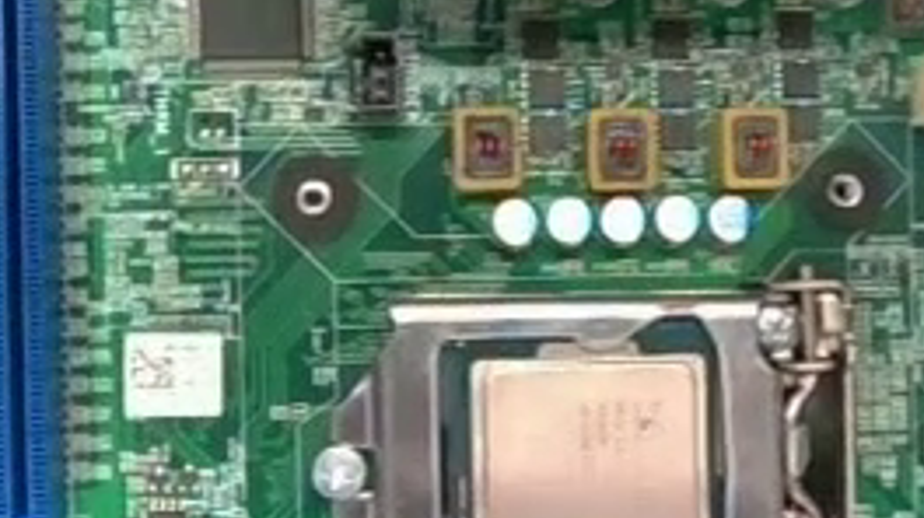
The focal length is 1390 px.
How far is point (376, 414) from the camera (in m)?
0.19
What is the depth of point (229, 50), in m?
0.19
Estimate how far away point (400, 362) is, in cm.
19.0
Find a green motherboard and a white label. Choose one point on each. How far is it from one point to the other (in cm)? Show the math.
Green motherboard: at (607, 8), depth ≈ 19.6 cm
White label: at (169, 372), depth ≈ 19.0 cm
Offset in the image plane ≈ 7.9 cm
Depth offset = 19.6 - 19.0 = 0.6 cm
Distance = √(offset in the image plane² + depth offset²) = √(7.9² + 0.6²) = 7.9 cm
